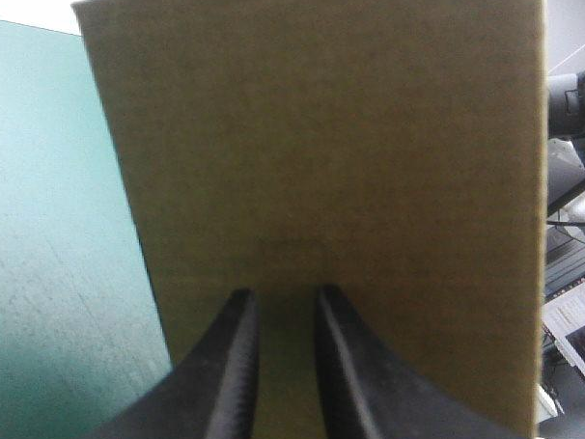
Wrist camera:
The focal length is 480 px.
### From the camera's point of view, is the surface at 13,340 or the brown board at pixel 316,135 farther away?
The surface at 13,340 is the more distant one.

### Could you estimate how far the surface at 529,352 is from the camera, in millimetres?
It's about 117mm away.

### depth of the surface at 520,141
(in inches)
The camera is 4.1in from the surface at 520,141.

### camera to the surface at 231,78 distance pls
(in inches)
About 4.4in from the camera.

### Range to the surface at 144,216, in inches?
That's 5.1in.

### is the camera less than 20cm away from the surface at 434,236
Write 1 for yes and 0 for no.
1

